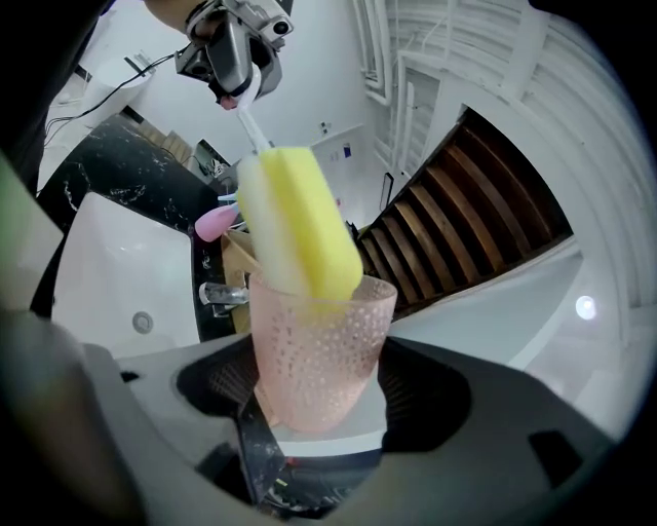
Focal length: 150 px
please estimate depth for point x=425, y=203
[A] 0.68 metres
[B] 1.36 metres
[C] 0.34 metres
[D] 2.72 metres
[B] 1.36 metres
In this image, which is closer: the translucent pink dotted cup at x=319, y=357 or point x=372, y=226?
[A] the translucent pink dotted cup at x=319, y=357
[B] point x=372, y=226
[A] the translucent pink dotted cup at x=319, y=357
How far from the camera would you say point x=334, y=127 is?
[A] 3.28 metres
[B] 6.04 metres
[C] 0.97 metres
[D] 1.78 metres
[D] 1.78 metres
